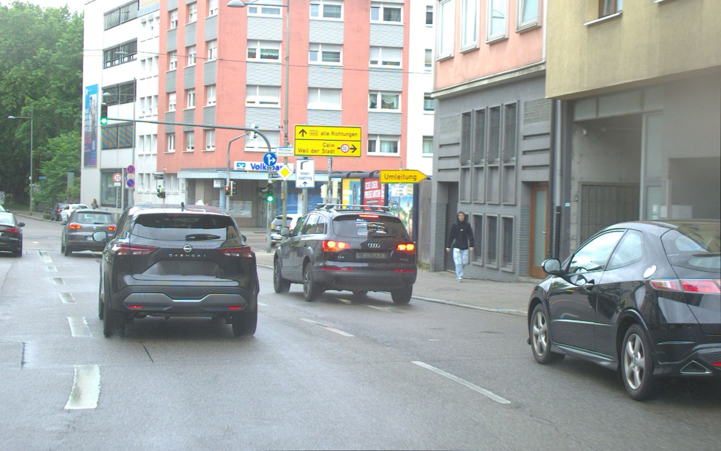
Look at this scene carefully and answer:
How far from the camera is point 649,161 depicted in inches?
1100

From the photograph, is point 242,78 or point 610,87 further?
point 242,78

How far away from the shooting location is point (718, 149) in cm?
2131

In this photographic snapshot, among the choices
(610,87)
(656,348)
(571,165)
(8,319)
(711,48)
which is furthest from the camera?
(571,165)

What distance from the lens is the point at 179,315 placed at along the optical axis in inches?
571

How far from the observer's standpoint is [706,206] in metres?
22.8

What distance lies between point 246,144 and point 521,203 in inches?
1954

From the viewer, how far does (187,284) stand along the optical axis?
14428mm

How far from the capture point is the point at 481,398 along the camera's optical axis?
10706mm

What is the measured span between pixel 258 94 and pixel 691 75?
59501 millimetres

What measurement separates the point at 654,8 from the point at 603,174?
575 centimetres

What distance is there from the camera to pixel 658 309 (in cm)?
956

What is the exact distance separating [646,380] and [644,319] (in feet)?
1.62

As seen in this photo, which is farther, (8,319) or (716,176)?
(716,176)

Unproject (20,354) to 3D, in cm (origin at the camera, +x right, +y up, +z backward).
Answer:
(-352, -139, -1342)

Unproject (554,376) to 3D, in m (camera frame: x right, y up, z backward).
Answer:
(1.85, -1.46, -12.14)

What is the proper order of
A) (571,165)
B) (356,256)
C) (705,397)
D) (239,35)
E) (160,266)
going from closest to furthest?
(705,397), (160,266), (356,256), (571,165), (239,35)

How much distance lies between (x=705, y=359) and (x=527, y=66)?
21.7 m

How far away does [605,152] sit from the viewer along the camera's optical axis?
27.7 metres

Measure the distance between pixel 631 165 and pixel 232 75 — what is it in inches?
2100

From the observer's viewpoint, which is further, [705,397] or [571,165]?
[571,165]

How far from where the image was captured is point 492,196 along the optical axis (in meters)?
33.6

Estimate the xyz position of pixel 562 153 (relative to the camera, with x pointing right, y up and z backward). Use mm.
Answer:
(4492, 1479, -28251)
